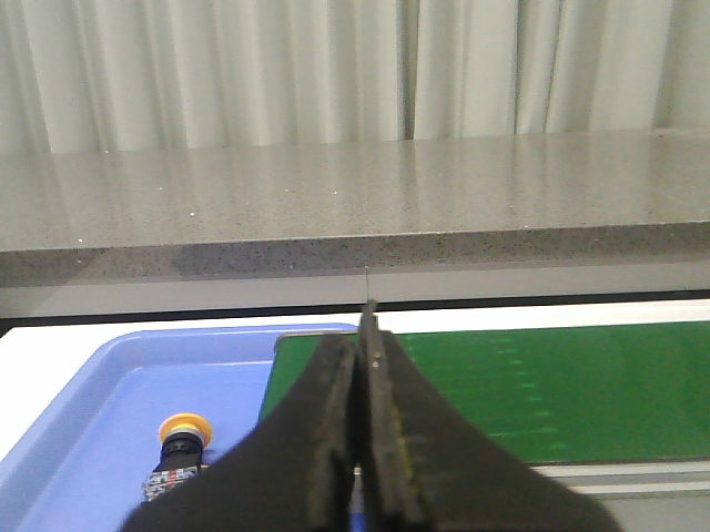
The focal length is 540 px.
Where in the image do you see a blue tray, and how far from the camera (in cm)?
(101, 411), 48.1 cm

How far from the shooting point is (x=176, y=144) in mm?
1173

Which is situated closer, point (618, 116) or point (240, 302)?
point (240, 302)

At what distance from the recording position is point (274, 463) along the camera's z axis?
0.227 feet

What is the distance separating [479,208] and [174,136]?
0.75 metres

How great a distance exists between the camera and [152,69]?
1109 millimetres

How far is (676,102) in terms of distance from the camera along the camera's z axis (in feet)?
3.79

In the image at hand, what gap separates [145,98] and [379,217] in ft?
2.32

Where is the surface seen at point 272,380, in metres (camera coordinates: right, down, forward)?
(-0.062, 0.103, 0.402)

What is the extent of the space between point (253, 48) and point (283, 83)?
0.291ft

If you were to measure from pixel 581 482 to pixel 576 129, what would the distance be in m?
1.00

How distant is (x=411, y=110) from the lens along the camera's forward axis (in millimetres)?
1152

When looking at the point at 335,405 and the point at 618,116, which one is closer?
the point at 335,405

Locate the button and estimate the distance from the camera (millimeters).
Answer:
[183, 440], 393 millimeters

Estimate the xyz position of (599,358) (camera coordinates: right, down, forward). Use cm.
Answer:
(17.8, 8.6, 40.0)

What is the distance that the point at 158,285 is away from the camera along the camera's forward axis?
630 mm

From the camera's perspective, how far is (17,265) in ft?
2.03

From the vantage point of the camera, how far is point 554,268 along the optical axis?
62.3cm
